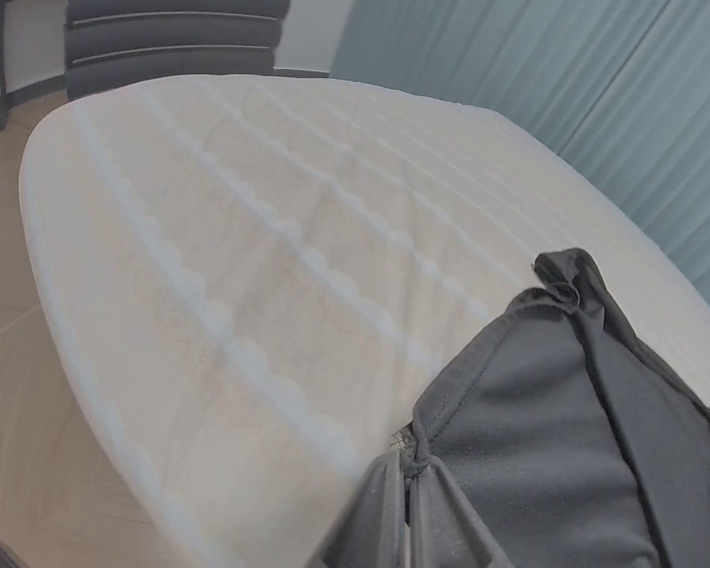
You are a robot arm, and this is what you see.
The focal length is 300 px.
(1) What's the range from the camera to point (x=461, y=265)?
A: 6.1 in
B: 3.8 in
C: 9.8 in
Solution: C: 9.8 in
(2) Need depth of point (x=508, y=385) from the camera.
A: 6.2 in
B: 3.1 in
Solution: A: 6.2 in
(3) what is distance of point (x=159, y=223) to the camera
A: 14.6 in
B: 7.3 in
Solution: B: 7.3 in
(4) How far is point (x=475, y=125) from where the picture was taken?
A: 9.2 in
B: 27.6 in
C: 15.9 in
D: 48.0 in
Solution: B: 27.6 in
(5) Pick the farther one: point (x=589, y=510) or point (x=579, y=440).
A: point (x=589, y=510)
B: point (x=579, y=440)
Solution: B: point (x=579, y=440)
